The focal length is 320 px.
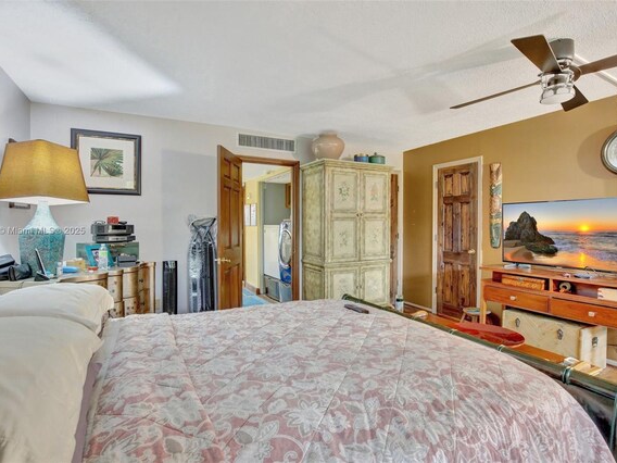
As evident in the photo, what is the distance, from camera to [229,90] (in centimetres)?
266

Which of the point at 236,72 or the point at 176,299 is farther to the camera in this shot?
the point at 176,299

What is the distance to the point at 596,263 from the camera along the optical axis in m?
3.14

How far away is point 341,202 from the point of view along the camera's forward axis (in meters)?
3.89

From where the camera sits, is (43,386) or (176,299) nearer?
(43,386)

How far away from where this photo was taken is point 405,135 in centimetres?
415

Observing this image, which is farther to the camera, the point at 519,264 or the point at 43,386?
the point at 519,264

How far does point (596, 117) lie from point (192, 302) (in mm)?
4384

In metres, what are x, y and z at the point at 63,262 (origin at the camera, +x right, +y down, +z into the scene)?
(-1.97, 0.25, 2.48)

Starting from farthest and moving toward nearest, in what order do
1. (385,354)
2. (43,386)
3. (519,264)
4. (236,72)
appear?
(519,264) → (236,72) → (385,354) → (43,386)

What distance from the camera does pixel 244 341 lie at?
1.43 m

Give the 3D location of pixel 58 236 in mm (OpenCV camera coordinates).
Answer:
(-1811, 35, 2230)

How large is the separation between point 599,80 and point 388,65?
1.81 meters

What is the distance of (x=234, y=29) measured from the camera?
6.07 feet

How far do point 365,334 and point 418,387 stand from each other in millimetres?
514

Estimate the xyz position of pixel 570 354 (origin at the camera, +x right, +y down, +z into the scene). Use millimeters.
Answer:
(2309, 1089, 2947)

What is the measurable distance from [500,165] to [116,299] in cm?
426

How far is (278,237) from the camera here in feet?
17.2

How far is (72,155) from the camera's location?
2.16m

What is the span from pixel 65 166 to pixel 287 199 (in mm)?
4243

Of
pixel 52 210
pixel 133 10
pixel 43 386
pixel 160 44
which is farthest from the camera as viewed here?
pixel 52 210

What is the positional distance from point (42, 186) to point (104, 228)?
0.84 m

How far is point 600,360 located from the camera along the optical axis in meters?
3.03
